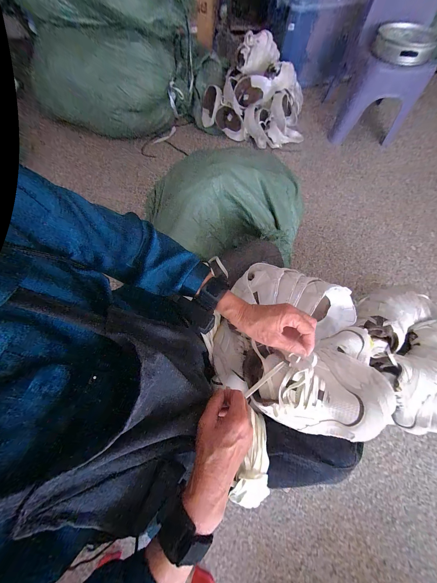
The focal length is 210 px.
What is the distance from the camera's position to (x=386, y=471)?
28.17 inches

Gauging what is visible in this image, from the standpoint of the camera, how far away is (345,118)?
1.19m

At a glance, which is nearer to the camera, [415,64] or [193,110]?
[415,64]

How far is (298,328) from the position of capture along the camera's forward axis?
0.32 meters

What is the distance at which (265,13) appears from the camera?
1186mm

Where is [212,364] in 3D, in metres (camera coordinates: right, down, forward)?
(-0.012, 0.158, 0.461)

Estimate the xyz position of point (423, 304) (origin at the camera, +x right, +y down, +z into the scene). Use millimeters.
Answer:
(643, 42, 665)

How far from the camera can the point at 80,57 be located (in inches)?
42.83

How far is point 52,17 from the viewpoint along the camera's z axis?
3.400 feet

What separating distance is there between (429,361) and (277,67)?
57.65 inches

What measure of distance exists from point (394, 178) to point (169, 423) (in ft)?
4.98

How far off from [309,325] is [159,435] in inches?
9.93

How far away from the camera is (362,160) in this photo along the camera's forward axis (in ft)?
3.86

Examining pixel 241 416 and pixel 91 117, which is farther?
pixel 91 117

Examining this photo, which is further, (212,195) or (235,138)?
(235,138)

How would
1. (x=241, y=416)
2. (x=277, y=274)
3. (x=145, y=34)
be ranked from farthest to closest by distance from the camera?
(x=145, y=34), (x=277, y=274), (x=241, y=416)

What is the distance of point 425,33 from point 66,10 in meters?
1.61

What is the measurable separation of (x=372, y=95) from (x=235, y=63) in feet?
2.43

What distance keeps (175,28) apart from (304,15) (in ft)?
2.12

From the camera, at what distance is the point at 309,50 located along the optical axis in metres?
1.18

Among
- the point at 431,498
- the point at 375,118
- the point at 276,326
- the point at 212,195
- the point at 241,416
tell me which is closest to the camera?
the point at 241,416

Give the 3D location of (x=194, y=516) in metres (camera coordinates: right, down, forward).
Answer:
(-0.025, 0.242, 0.228)

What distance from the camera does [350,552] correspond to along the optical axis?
650 mm
